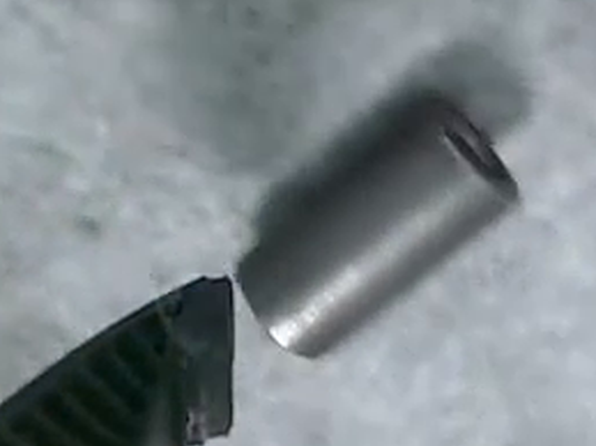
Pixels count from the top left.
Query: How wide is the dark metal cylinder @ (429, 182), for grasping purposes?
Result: 17 millimeters
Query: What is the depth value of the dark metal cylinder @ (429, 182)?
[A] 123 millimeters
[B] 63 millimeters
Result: A
